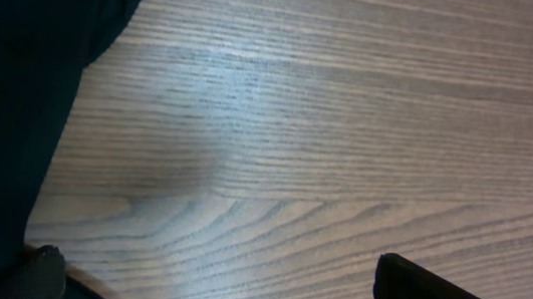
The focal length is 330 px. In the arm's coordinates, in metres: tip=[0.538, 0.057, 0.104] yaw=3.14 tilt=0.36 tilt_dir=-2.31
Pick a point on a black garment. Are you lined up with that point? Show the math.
Black garment: at (5, 27)
Where the gripper would land: (177, 170)
Offset right in the image ~ -0.081 m
Offset up in the image ~ 0.077 m
Image right, in the arm's axes = (cos(yaw), sin(yaw)) = (cos(3.14), sin(3.14)) = (-1.000, 0.002)
Image up, in the arm's axes = (-sin(yaw), cos(yaw)) = (-0.002, -1.000)
Move = offset right * image right + offset up * image up = -0.081 * (-1.000, 0.002) + 0.077 * (-0.002, -1.000) = (0.081, -0.077) m
Goal = tip + move = (0.538, 0.057) + (0.081, -0.077) = (0.619, -0.020) m
Distance to move = sqrt(0.081**2 + (-0.077)**2) = 0.112 m
Lined up (within 0.02 m)? 0.112 >= 0.02, so no
